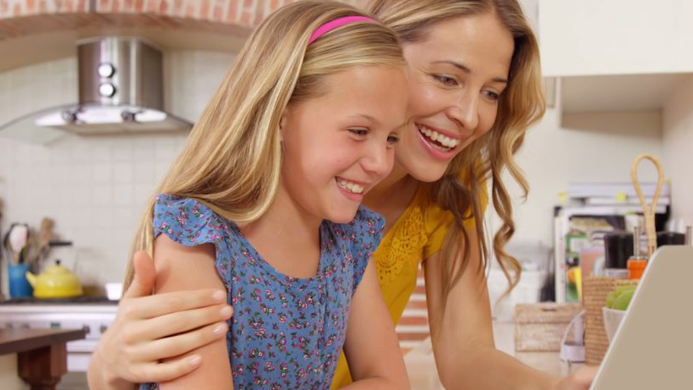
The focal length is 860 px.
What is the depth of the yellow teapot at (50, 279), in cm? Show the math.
Opposite edges: (26, 279), (79, 279)
Actual size ~ 26.7 cm
Size in the image = 79 - 26 = 53 px
Depth = focal length * actual size / size in the image = 860 * 26.7 / 53 = 433.2 cm
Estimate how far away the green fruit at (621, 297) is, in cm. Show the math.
Opposite edges: (606, 307), (636, 285)
Actual size ~ 5.6 cm
Size in the image = sqrt((636 - 606)**2 + (307 - 285)**2) = 37 px
Depth = focal length * actual size / size in the image = 860 * 5.6 / 37 = 130.2 cm
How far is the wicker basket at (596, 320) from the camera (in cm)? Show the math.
Opposite edges: (625, 278), (586, 363)
Actual size ~ 16.5 cm
Size in the image = sqrt((625 - 586)**2 + (363 - 278)**2) = 94 px
Depth = focal length * actual size / size in the image = 860 * 16.5 / 94 = 151.0 cm
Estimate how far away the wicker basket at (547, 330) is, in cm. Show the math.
Opposite edges: (514, 312), (581, 312)
Actual size ~ 14.2 cm
Size in the image = 581 - 514 = 67 px
Depth = focal length * actual size / size in the image = 860 * 14.2 / 67 = 182.3 cm
